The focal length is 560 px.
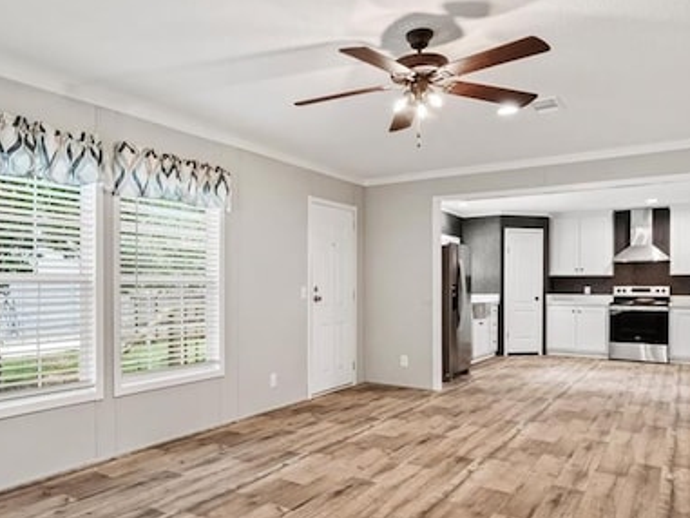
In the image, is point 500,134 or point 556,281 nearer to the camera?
point 500,134

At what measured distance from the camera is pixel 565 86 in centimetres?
383

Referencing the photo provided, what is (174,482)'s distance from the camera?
3235mm

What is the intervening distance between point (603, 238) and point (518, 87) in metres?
6.74

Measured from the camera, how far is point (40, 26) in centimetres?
265

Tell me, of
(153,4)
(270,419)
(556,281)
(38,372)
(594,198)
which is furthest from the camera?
(556,281)

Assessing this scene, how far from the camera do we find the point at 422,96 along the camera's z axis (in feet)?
9.69

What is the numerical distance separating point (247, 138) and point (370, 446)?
8.92 feet

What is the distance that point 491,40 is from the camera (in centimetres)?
306

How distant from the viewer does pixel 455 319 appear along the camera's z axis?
7044 millimetres

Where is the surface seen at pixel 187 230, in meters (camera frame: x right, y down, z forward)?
(-1.26, -0.22, 4.34)

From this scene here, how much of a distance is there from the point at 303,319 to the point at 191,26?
135 inches

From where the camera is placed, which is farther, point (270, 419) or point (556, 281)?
point (556, 281)

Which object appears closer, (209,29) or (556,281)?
(209,29)

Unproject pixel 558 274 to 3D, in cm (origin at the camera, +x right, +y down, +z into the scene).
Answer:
(356, 28, 1014)

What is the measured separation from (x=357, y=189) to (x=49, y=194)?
3.98m

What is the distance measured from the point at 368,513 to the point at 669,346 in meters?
7.59

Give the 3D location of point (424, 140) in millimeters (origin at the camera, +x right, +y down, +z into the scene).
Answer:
(666, -1032, 5091)

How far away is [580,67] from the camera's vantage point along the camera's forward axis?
3521mm

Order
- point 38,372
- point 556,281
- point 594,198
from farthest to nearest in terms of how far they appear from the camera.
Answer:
point 556,281
point 594,198
point 38,372

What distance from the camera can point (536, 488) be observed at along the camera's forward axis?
3472 mm

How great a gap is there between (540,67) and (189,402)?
3.34 m

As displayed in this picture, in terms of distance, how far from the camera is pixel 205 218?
4.55 metres
